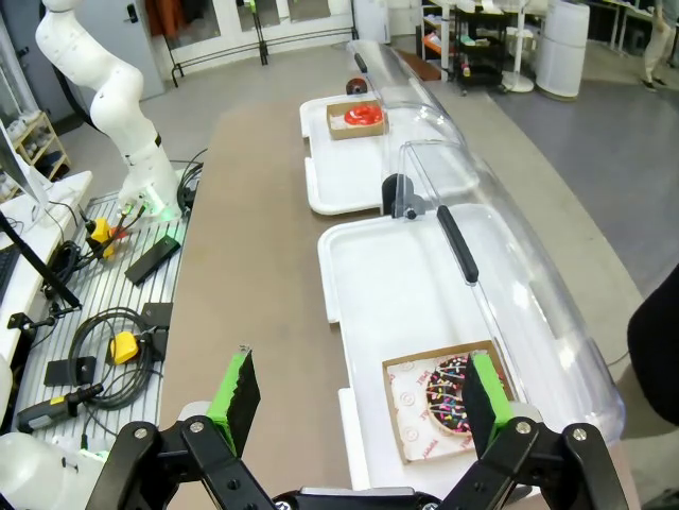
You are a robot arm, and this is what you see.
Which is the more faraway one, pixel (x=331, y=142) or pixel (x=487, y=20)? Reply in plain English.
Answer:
Out of pixel (x=331, y=142) and pixel (x=487, y=20), the one further from the camera is pixel (x=487, y=20).
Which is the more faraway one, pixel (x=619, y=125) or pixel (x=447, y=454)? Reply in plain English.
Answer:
Out of pixel (x=619, y=125) and pixel (x=447, y=454), the one further from the camera is pixel (x=619, y=125).
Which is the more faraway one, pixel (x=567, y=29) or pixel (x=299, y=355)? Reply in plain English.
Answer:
Out of pixel (x=567, y=29) and pixel (x=299, y=355), the one further from the camera is pixel (x=567, y=29).
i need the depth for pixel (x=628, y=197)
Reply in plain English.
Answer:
Relative to the camera, pixel (x=628, y=197) sits at a depth of 1.86m.
